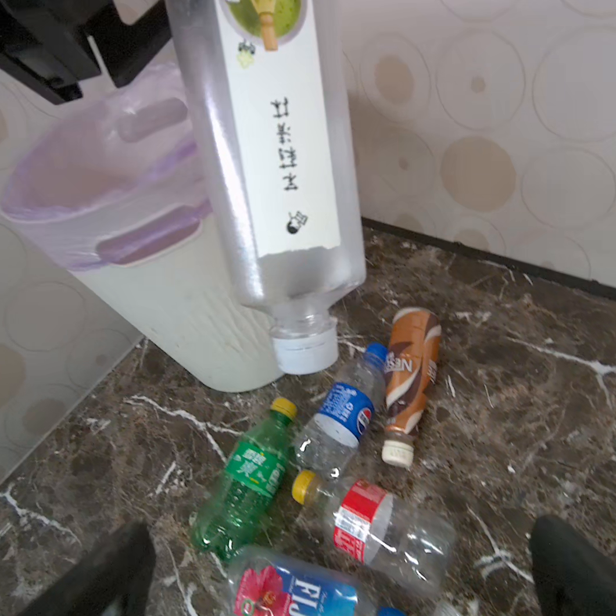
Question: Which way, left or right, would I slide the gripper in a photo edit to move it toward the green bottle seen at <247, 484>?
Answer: left

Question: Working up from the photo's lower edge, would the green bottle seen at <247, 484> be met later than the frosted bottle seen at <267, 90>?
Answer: no

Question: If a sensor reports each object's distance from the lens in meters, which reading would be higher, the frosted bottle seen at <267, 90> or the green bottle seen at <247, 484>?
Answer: the green bottle

